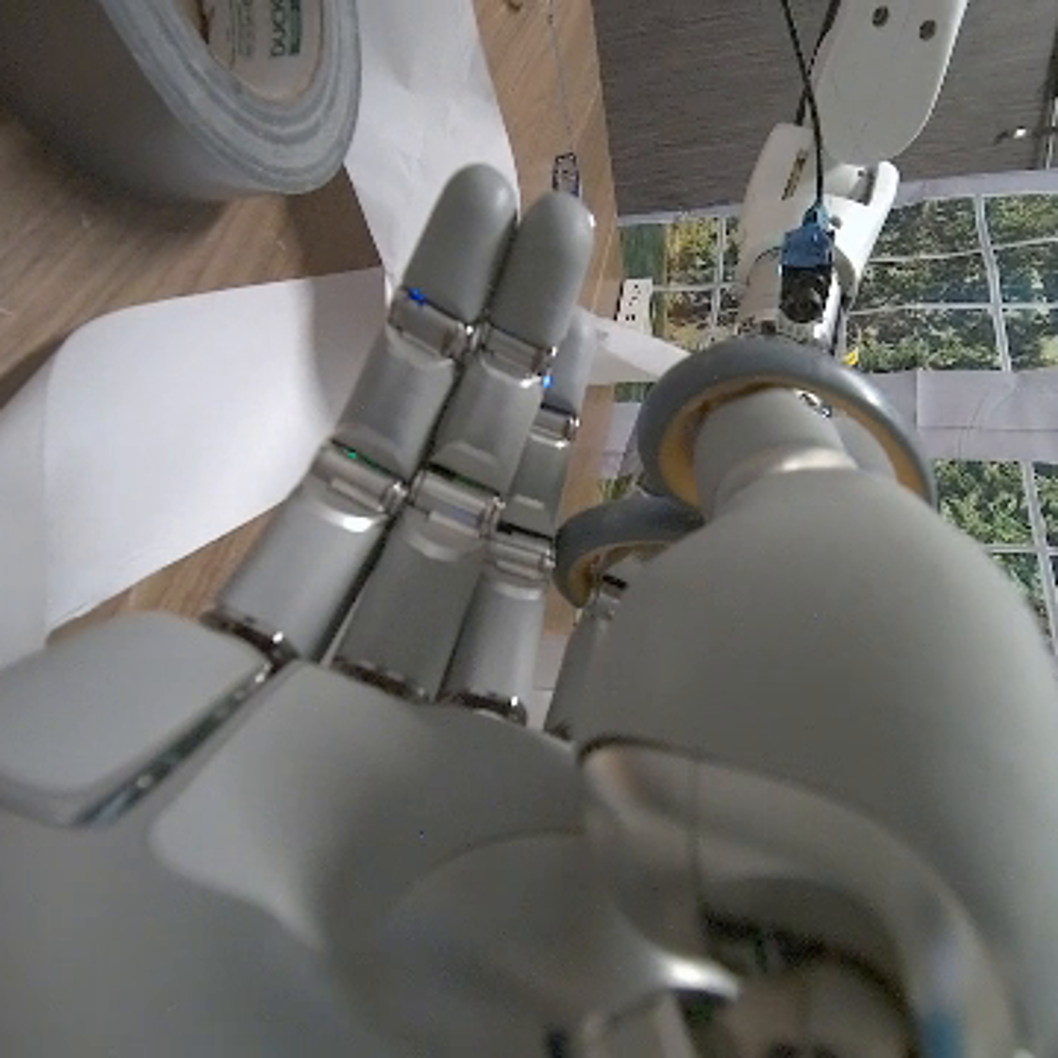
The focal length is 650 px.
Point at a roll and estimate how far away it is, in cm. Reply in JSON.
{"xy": [192, 92], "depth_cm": 17.8}
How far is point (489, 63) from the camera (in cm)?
50.3
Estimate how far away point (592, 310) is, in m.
0.870
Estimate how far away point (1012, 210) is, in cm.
101.1
